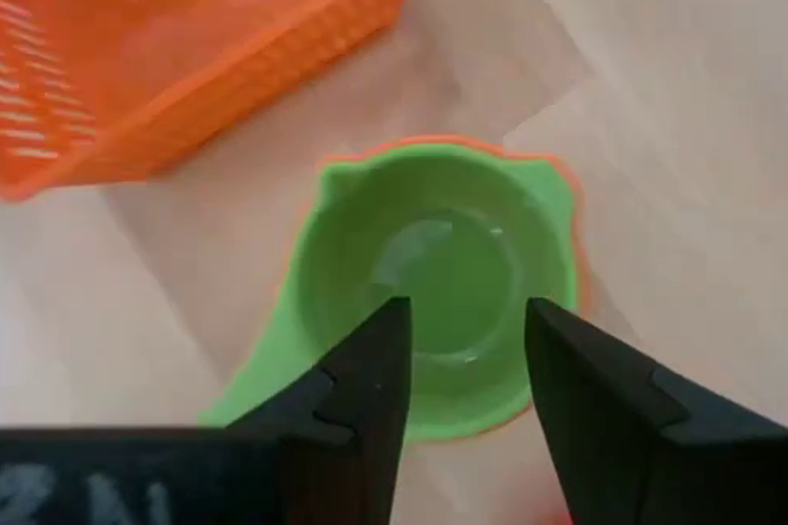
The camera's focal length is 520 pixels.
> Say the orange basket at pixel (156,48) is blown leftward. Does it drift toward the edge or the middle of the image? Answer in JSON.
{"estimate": "the edge"}
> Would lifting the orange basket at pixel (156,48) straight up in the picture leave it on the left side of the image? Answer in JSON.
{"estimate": "yes"}
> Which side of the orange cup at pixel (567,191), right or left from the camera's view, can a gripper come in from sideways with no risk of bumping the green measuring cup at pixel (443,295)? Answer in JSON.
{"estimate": "right"}
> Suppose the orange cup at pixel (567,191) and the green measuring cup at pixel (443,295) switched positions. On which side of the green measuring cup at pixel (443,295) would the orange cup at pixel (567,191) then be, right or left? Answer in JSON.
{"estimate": "left"}
